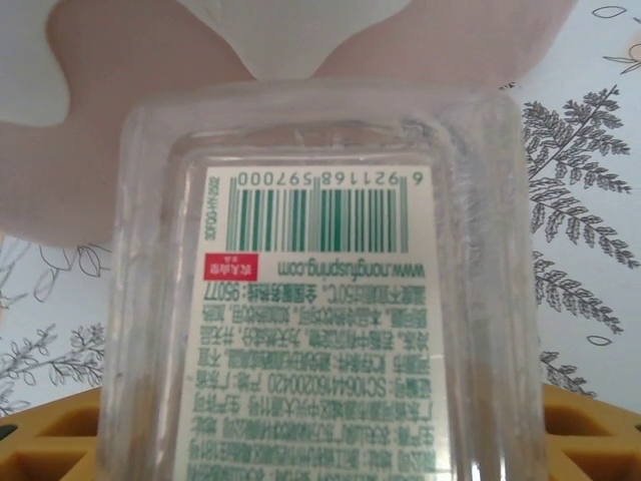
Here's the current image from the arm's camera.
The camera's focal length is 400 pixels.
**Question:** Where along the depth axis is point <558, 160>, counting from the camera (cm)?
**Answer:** Approx. 11.3 centimeters.

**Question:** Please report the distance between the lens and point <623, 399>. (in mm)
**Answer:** Approx. 94 millimeters.

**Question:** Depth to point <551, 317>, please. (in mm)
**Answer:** Approx. 101 millimeters.

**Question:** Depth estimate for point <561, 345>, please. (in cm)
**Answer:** Approx. 9.9 centimeters.

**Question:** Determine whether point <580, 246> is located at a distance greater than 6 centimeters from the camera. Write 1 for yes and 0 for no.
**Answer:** 1

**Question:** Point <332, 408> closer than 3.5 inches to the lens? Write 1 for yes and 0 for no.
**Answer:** 1

